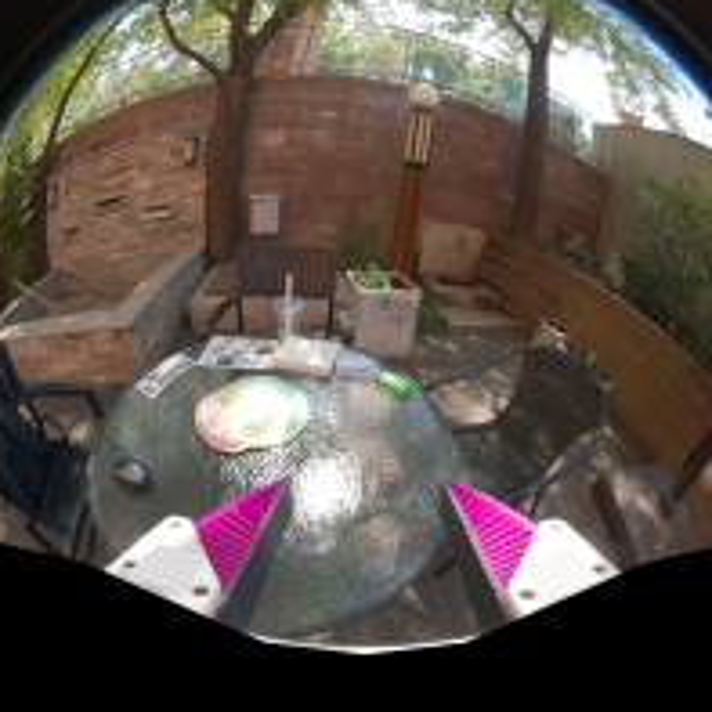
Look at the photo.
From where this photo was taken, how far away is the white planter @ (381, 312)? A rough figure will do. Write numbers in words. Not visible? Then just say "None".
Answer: two hundred seven centimetres
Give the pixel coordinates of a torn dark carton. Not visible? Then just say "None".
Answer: None
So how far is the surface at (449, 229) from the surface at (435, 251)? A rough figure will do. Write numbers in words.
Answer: thirty-three centimetres
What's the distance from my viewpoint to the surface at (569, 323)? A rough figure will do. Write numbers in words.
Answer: two hundred thirty-nine centimetres
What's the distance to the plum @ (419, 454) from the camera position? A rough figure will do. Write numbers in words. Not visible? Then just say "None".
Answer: None
